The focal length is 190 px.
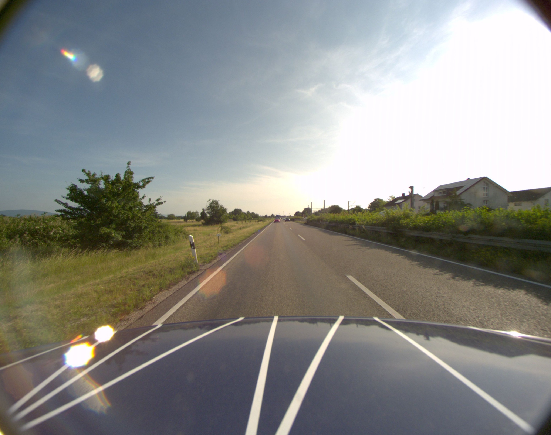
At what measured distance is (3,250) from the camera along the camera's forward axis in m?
12.4

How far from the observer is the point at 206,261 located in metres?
7.91

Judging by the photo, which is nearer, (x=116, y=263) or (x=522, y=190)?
(x=116, y=263)

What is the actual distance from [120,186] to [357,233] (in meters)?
16.6

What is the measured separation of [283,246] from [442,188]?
61.6 meters

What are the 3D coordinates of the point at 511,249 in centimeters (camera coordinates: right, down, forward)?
(656, 82, 540)

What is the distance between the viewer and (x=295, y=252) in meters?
9.32

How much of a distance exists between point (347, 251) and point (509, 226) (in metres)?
5.02

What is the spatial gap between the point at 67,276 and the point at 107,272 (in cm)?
174

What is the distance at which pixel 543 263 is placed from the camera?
475 cm

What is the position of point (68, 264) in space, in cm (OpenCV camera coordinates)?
(-993, 212, 925)

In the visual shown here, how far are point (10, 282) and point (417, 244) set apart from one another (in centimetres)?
1664

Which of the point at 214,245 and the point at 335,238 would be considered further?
the point at 335,238

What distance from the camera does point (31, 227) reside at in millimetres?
15648

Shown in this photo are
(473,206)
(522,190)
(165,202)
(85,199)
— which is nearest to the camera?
(85,199)

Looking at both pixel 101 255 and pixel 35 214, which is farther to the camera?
pixel 35 214

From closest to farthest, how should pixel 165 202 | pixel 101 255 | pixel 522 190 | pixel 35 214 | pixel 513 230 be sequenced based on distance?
pixel 513 230 < pixel 101 255 < pixel 165 202 < pixel 35 214 < pixel 522 190

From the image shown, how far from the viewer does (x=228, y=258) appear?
27.1 ft

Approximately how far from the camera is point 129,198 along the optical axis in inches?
520

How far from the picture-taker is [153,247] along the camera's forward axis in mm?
15442

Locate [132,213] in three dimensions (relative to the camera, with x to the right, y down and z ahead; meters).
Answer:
(-10.32, -0.47, 13.84)

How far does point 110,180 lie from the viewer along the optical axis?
12507 millimetres

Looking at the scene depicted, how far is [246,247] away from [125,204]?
9029 millimetres
